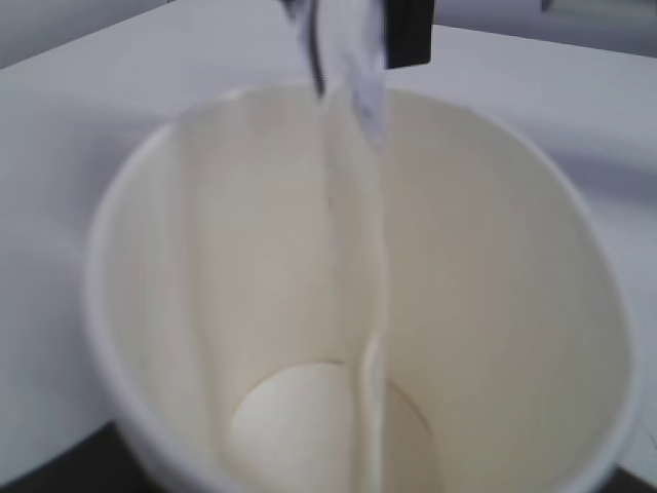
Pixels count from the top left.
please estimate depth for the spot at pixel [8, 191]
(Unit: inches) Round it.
8 inches.

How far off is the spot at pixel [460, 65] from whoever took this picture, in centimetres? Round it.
37 centimetres.

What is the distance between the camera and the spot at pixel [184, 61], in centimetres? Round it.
33 centimetres.

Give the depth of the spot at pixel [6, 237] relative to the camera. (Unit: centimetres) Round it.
19 centimetres.

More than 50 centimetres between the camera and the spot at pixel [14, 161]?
No.

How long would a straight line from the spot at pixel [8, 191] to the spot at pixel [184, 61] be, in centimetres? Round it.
15 centimetres.

